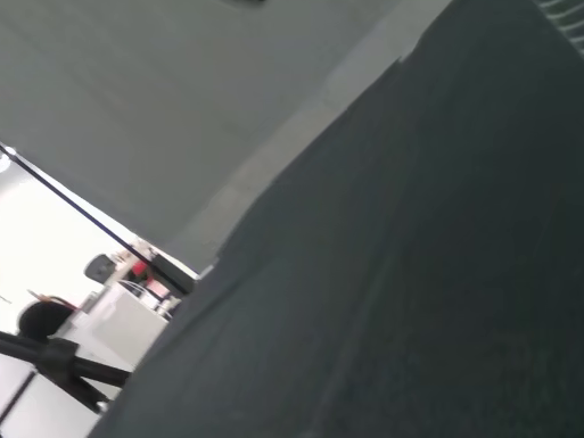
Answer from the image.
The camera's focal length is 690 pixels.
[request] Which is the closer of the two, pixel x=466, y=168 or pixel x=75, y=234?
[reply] pixel x=466, y=168
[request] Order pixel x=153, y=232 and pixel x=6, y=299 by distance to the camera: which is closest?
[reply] pixel x=153, y=232
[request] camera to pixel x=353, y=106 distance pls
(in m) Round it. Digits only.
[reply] 0.8
